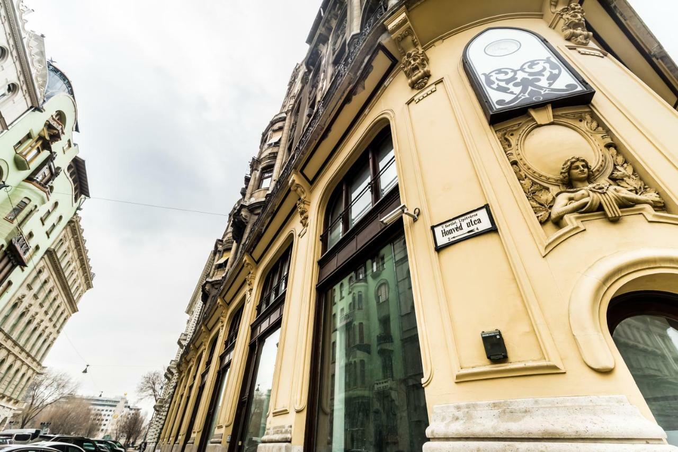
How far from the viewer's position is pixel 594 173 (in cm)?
329

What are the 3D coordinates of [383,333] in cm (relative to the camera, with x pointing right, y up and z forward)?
(68, -164, 440)

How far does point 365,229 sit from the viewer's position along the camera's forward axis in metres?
5.86

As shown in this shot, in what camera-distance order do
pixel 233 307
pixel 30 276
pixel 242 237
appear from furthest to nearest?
1. pixel 30 276
2. pixel 242 237
3. pixel 233 307

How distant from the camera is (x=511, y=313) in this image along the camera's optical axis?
111 inches

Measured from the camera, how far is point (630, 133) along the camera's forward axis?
355 cm

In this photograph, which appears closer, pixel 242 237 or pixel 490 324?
pixel 490 324

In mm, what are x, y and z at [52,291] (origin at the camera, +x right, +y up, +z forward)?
(-44957, -10212, 45125)

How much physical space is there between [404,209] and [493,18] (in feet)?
16.1

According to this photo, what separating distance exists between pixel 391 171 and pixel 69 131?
40148 mm

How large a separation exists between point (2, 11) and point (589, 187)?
112 feet

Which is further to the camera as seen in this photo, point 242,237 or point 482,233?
point 242,237

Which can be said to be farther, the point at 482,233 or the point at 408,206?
the point at 408,206

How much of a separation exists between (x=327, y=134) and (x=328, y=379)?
605 cm

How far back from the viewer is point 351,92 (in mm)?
7289

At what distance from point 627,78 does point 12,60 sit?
117 ft

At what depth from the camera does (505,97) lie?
4277 millimetres

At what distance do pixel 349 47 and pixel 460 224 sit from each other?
32.4 feet

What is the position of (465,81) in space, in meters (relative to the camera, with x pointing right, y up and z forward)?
(2.23, 2.55, 5.07)

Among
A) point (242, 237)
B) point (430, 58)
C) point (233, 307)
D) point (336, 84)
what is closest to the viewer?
point (430, 58)

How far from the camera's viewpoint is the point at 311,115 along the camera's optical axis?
46.2 feet

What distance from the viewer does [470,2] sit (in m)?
6.00

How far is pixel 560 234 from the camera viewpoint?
9.58ft
